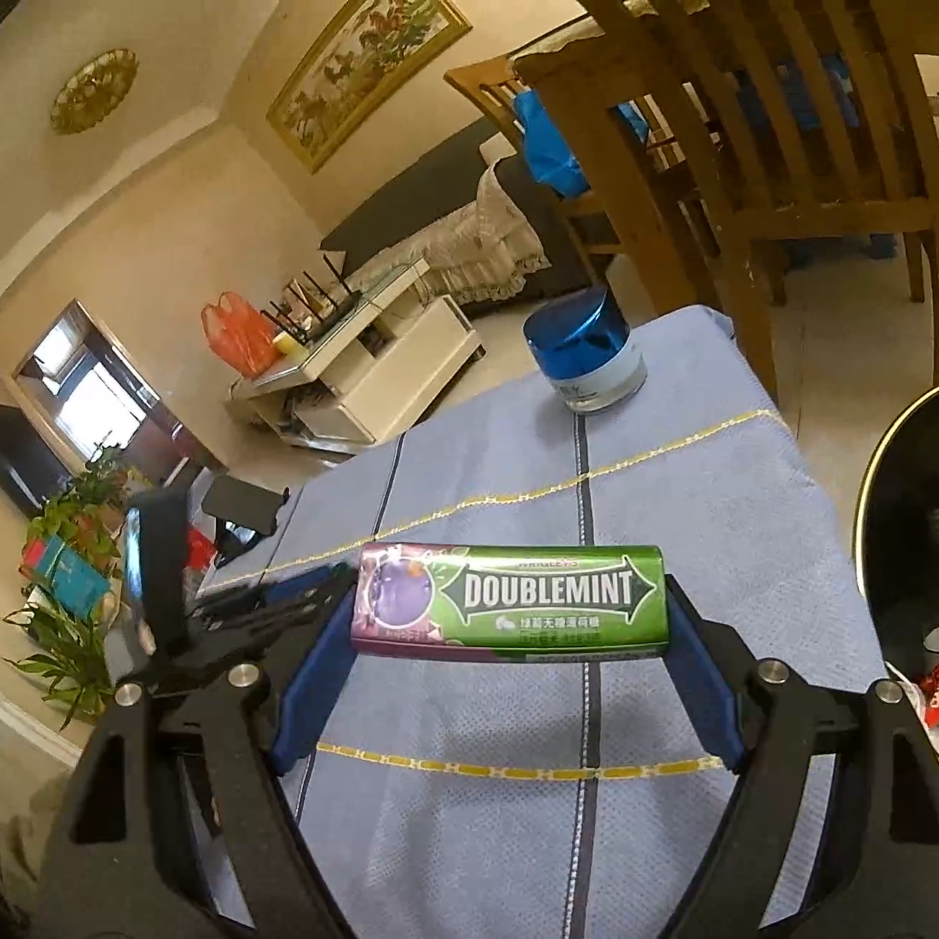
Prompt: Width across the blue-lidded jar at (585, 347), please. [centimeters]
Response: 6.1 cm

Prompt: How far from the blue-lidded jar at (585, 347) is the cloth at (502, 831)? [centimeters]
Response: 24.9 cm

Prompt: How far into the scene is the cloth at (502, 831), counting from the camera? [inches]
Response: 5.1 in

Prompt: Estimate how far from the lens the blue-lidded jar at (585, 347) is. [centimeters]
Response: 25.1 cm

